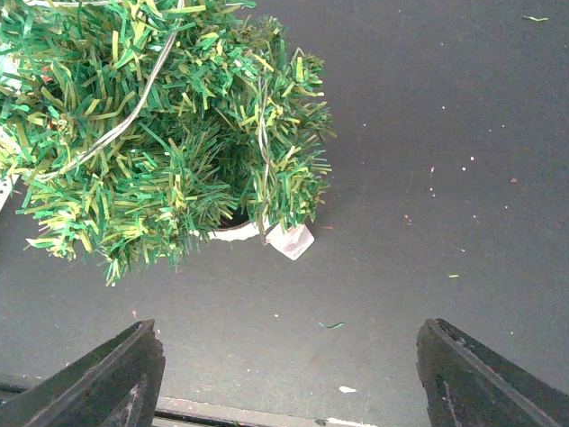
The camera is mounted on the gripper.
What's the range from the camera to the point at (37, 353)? Estimated at 39.6 centimeters.
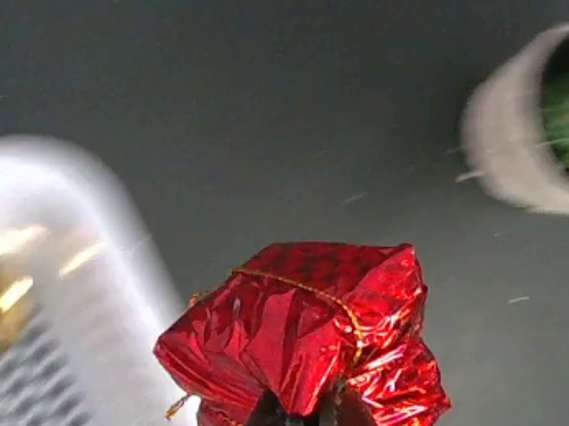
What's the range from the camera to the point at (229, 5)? Estimated at 36.4 centimeters.
